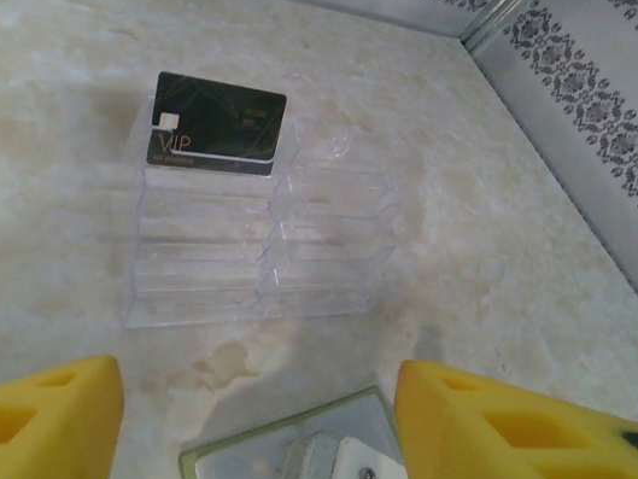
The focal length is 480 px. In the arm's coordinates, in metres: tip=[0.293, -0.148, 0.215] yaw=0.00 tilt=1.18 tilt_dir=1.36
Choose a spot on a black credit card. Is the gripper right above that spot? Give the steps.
Black credit card: at (217, 123)
Where the gripper would land: below the picture
Gap right in the picture ~ 0.022 m
Gap up in the picture ~ 0.188 m
Picture right, in the arm's axes = (cos(yaw), sin(yaw)) = (cos(0.00), sin(0.00)) = (1.000, 0.000)
Picture up, in the arm's axes = (-sin(yaw), cos(yaw)) = (0.000, 1.000)
Move = gap right * picture right + gap up * picture up = 0.022 * (1.000, 0.000) + 0.188 * (0.000, 1.000) = (0.022, 0.188) m
Target = tip + move = (0.293, -0.148) + (0.022, 0.188) = (0.315, 0.040) m
Length of the move = sqrt(0.022**2 + 0.188**2) = 0.189 m
Lined up (within 0.02 m)? 0.189 >= 0.02, so no
